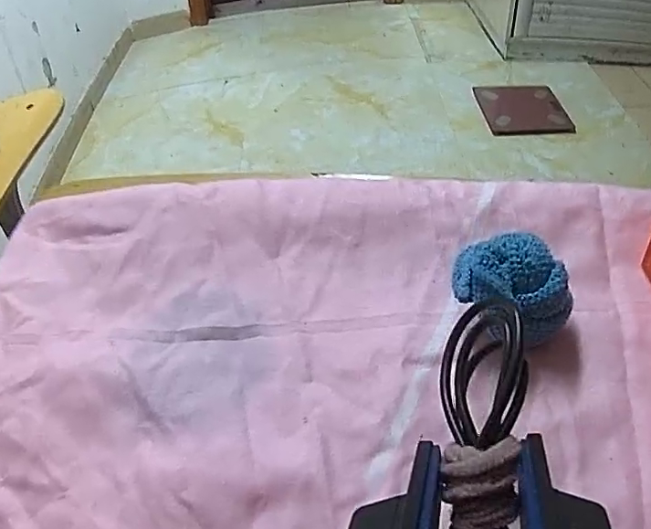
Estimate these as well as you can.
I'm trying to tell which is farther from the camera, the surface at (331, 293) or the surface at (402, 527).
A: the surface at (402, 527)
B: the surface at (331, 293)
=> B
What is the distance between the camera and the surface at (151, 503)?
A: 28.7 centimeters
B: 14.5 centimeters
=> B
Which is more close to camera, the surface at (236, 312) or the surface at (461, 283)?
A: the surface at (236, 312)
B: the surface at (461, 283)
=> B
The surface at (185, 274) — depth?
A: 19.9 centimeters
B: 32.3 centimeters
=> A
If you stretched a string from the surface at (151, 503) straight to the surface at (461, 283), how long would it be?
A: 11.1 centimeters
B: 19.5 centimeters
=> A
